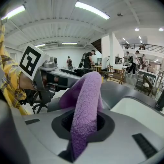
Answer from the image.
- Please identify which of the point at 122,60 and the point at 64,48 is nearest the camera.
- the point at 122,60
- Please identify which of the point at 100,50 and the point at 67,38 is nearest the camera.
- the point at 67,38
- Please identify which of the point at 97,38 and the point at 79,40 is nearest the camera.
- the point at 97,38
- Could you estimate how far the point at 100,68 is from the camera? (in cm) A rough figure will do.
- 328 centimetres
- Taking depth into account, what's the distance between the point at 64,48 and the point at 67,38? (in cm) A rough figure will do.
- 142 centimetres
